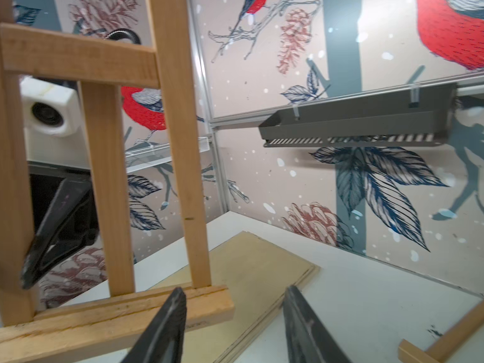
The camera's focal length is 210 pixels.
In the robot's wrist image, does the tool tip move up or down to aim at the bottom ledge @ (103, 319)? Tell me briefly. Needs to go down.
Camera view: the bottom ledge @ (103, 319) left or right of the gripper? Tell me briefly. From what I can see, left.
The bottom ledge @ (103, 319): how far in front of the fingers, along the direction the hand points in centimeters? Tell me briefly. About 3.2 cm, forward only.
